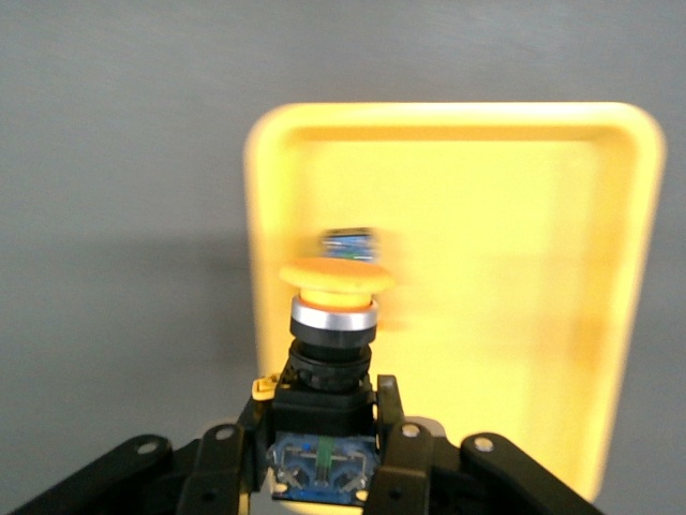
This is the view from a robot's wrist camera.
Input: How far from the camera would you say the point at [407, 292] is? A rough figure will do.
Output: 0.32 m
Input: From the camera's point of view, how much farther is the point at [254, 72] than the point at [382, 415]? A rough figure will do.
Output: 0.16 m
Input: Identify whichever of the point at [605, 78] and the point at [24, 291] lies farther from the camera.
Output: the point at [24, 291]
Input: Say the depth of the point at [511, 230]. A rough figure will do.
Output: 0.31 m
Input: Between the point at [76, 52] and the point at [254, 72], what's the distance? A rough figure will do.
Output: 0.13 m
Input: distance the point at [605, 78] and the point at [382, 415]
A rough figure will do.
Output: 0.28 m
